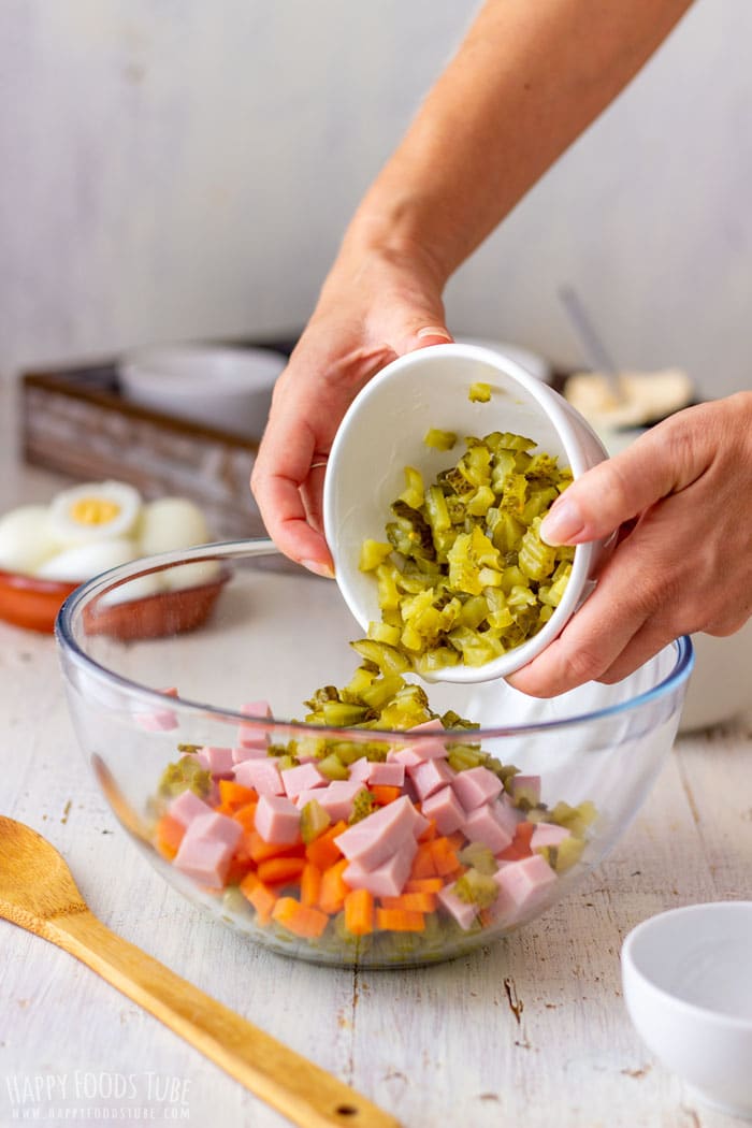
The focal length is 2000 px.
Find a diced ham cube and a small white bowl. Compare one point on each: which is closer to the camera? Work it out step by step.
Diced ham cube: pixel (380, 834), depth ≈ 71.4 cm
Small white bowl: pixel (402, 446), depth ≈ 85.6 cm
Depths: 71.4 < 85.6
Closer: diced ham cube
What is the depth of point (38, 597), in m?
1.130
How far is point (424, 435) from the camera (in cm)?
85.8
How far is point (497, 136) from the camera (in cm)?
101.7
